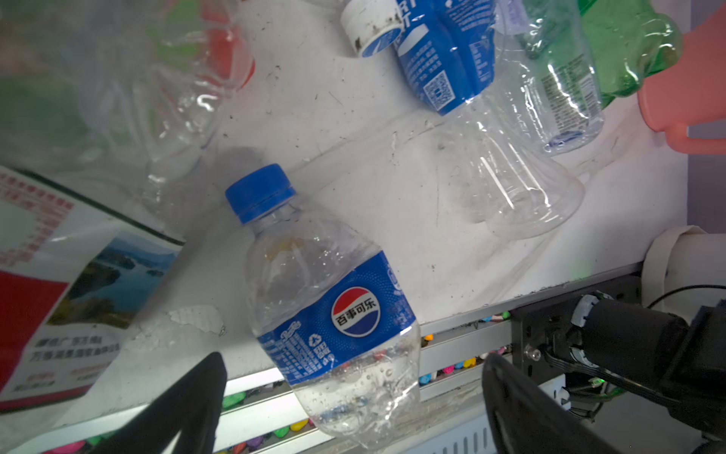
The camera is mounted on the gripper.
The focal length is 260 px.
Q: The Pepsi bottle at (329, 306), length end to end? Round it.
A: The actual length of the Pepsi bottle at (329, 306) is close to 0.14 metres.
